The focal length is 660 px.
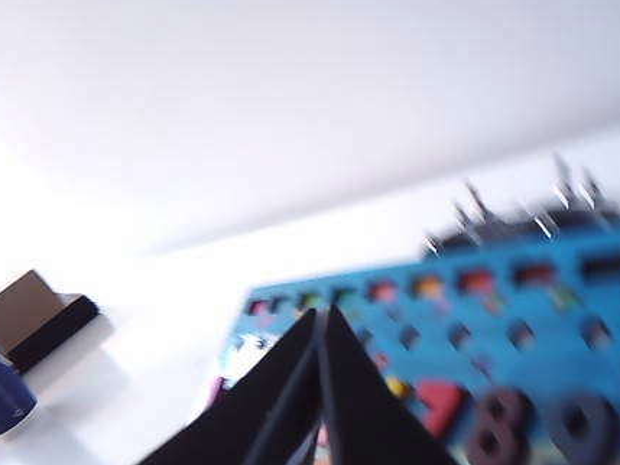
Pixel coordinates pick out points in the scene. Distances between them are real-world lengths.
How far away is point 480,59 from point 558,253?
0.341 metres

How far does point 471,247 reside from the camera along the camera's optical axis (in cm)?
38.4

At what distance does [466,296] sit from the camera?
0.355 m

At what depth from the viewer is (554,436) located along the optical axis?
274mm

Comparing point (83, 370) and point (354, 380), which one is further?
point (83, 370)

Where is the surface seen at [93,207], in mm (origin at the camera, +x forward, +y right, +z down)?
(1043, -332, -40)

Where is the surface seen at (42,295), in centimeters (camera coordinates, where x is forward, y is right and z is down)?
(87.9, -34.1, 8.0)

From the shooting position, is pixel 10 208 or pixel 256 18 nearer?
pixel 256 18

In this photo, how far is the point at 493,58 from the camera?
1.999ft

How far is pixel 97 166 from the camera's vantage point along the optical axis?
38.45 inches

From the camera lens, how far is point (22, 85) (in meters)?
0.936

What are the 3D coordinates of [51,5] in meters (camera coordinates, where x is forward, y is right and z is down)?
(0.820, -0.313, -0.277)

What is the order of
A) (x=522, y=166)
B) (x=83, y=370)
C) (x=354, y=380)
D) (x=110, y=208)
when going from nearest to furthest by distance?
1. (x=354, y=380)
2. (x=522, y=166)
3. (x=83, y=370)
4. (x=110, y=208)

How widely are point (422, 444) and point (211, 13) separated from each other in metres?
0.706

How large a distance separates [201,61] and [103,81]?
16.6cm

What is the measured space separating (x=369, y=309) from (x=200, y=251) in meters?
0.592

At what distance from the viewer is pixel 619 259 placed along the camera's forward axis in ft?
0.980

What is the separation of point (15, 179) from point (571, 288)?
983 mm

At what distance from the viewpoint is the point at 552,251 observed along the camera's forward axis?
0.329 meters

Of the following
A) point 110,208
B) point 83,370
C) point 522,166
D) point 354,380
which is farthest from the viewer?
point 110,208

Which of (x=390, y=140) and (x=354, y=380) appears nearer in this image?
(x=354, y=380)

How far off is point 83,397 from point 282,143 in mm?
357

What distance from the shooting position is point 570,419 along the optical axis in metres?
0.275
